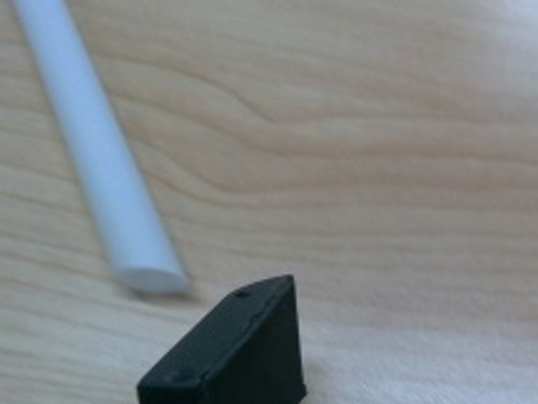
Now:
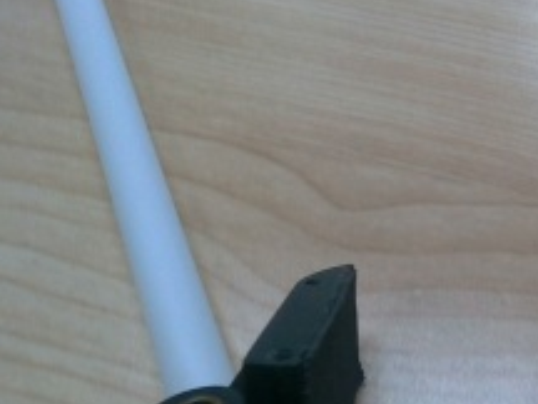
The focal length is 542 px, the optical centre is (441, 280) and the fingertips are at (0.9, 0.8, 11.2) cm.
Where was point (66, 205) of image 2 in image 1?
[6, 118]
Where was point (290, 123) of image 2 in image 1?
[224, 50]
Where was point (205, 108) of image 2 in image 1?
[141, 36]
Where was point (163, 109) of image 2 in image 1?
[100, 36]
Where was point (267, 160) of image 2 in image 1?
[202, 81]
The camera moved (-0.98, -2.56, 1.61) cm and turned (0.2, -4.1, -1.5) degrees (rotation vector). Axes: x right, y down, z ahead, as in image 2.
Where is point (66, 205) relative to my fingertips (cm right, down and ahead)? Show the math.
Same point in image 1: (6, 118)
Lens distortion: small
With the camera's turn undone = (6, 118) rotated by (-0.2, 4.1, 1.5) degrees = (71, 118)
Disparity in y = 118 - 205 = -87 px
Pixels from centre = 118 - 280 = -162 px
Depth = (focal length * move down - pixels from centre * move ahead) / disparity = (542 * (-2.56) - (-162) * 1.61) / (-87) = (-1387.52 - (-260.82)) / (-87) = -1126.7 / (-87) = 13.0 cm
Right of the camera = (x - centre x) * depth / focal length = (66 - 441) * 13.0 / 542 = -9.0 cm
Down from the camera = (y - centre y) * depth / focal length = (205 - 280) * 13.0 / 542 = -1.8 cm
From the fingertips = (right, down, depth) - fingertips = (-9.0, -1.8, 13.0) - (0.9, 0.8, 11.2) = (-9.9, -2.6, 1.8) cm
Is that point where the fingertips would close? no
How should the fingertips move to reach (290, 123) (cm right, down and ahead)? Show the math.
Same point in image 1: (224, 50)
Lens distortion: small
With the camera's turn undone = (224, 50) rotated by (-0.2, 4.1, 1.5) degrees = (274, 53)
Disparity in y = 53 - 123 = -70 px
Pixels from centre = 53 - 280 = -227 px
Depth = (focal length * move down - pixels from centre * move ahead) / disparity = (542 * (-2.56) - (-227) * 1.61) / (-70) = (-1387.52 - (-365.47)) / (-70) = -1022.05 / (-70) = 14.6 cm
Right of the camera = (x - centre x) * depth / focal length = (290 - 441) * 14.6 / 542 = -4.1 cm
Down from the camera = (y - centre y) * depth / focal length = (123 - 280) * 14.6 / 542 = -4.2 cm
From the fingertips = (right, down, depth) - fingertips = (-4.1, -4.2, 14.6) - (0.9, 0.8, 11.2) = (-5.0, -5.0, 3.4) cm
Is that point where the fingertips would close? no
